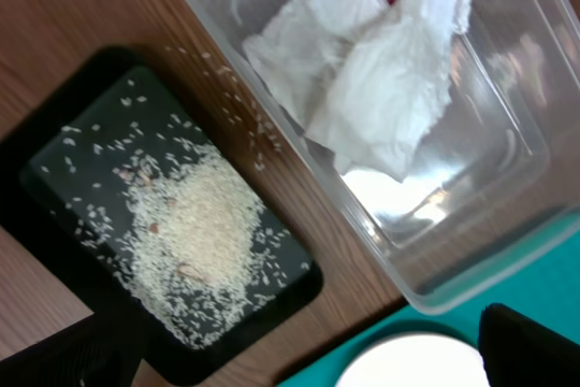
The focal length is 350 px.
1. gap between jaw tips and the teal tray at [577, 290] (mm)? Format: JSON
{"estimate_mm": 398}
